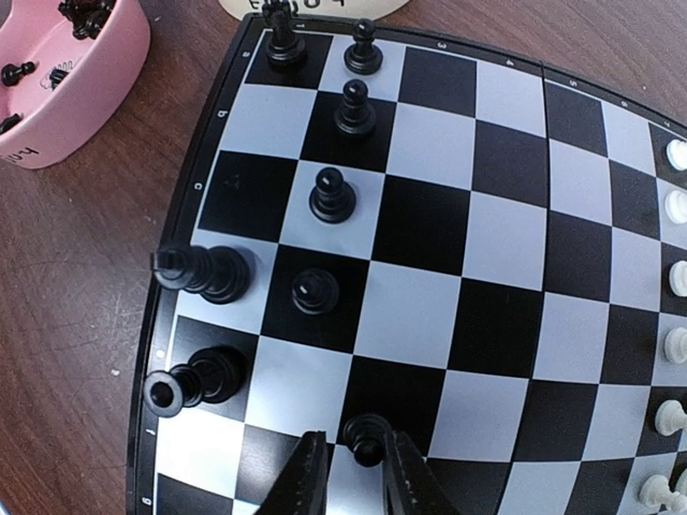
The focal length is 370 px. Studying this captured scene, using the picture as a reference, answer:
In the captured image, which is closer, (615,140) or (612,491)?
(612,491)

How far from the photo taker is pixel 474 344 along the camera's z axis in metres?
0.116

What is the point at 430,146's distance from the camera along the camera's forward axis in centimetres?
12.9

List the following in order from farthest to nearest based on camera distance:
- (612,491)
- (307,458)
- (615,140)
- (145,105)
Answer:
1. (145,105)
2. (615,140)
3. (612,491)
4. (307,458)

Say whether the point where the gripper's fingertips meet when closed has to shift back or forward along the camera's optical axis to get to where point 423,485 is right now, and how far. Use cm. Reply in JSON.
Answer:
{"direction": "back", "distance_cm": 2.8}

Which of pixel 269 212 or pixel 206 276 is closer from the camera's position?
pixel 206 276

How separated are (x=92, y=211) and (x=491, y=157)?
178mm

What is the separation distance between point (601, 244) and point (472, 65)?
9.1 cm

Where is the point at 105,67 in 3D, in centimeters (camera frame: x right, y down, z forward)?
(-11.5, -8.9, 13.0)

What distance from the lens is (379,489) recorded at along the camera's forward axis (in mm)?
107

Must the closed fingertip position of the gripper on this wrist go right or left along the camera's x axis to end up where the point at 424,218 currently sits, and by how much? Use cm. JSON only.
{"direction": "right", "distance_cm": 2.4}

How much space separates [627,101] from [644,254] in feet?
0.260

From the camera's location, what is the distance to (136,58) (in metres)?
0.150

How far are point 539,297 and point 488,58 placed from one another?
10.4 centimetres

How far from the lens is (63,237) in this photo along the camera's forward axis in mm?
142

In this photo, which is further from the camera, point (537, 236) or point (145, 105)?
point (145, 105)

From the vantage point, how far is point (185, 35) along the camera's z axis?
0.162 metres

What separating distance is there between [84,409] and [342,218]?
5.80 inches

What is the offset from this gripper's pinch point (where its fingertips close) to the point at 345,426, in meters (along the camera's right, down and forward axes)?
(-0.003, 0.001, 0.017)

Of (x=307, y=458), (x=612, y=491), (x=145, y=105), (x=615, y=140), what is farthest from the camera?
(x=145, y=105)

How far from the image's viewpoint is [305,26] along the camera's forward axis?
14.1 centimetres

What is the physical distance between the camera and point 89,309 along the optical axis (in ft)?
0.446

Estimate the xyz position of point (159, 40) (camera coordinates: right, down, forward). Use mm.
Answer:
(-107, -121, 162)

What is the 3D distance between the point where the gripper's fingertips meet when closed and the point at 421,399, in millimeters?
31

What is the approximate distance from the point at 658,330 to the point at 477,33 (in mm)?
168

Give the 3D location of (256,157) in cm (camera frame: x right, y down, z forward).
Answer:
(-3.4, -3.6, 12.9)

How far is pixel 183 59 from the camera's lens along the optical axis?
15.8cm
